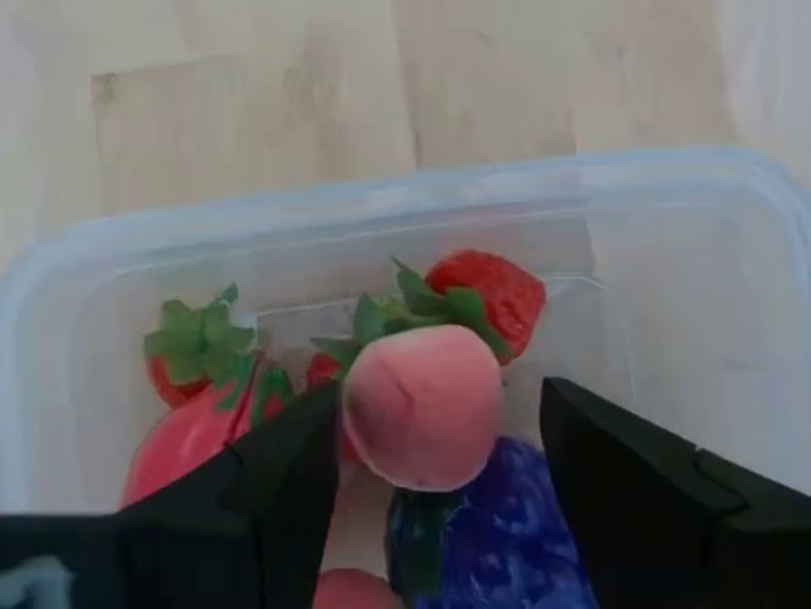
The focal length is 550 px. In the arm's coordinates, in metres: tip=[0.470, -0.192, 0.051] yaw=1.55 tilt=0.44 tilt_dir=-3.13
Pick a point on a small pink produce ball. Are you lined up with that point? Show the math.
Small pink produce ball: at (424, 398)
Spot straight below the gripper: (440, 400)
Offset right in the picture: about -0.003 m
Offset up in the picture: about 0.000 m
Picture right, in the arm's axes = (cos(yaw), sin(yaw)) = (cos(1.55), sin(1.55)) = (0.021, 1.000)
Picture up, in the arm's axes = (-sin(yaw), cos(yaw)) = (-1.000, 0.021)
Move = offset right * picture right + offset up * picture up = -0.003 * (0.021, 1.000) + 0.000 * (-1.000, 0.021) = (0.000, -0.003) m
New position = tip + move = (0.470, -0.192) + (0.000, -0.003) = (0.470, -0.195) m
Length of the move = sqrt(0.000^2 + (-0.003)^2) = 0.003 m
Lined up (within 0.02 m)? 0.003 < 0.02, so yes
